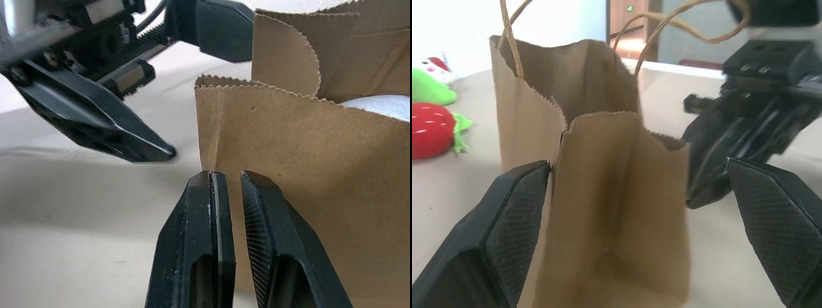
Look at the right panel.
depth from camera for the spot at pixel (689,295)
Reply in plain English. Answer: The z-distance from the camera to the spot at pixel (689,295) is 0.177 meters.
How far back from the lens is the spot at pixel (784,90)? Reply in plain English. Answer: Looking through the camera, the spot at pixel (784,90) is about 0.135 meters away.
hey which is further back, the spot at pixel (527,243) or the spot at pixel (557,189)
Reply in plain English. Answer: For the spot at pixel (527,243) versus the spot at pixel (557,189), the deeper object is the spot at pixel (557,189).
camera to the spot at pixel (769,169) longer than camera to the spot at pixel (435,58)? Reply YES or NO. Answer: NO
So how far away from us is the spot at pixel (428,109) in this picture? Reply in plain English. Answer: The distance from the camera to the spot at pixel (428,109) is 0.316 meters.
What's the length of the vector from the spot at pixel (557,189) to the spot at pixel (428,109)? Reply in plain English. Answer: The real-world distance between the spot at pixel (557,189) and the spot at pixel (428,109) is approximately 0.310 meters.
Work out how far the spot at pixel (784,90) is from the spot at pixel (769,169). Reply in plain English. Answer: Measured in 3D, the distance from the spot at pixel (784,90) to the spot at pixel (769,169) is 0.082 meters.
